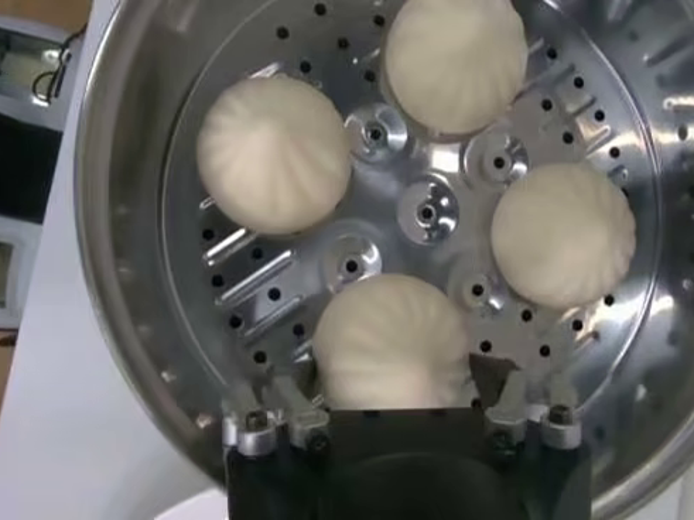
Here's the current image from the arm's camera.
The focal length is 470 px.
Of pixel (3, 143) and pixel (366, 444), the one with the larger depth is pixel (3, 143).
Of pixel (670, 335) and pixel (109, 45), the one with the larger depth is pixel (670, 335).
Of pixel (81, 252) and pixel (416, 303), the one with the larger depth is pixel (416, 303).
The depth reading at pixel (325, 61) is 259 millimetres.
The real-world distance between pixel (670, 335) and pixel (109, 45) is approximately 283 millimetres.
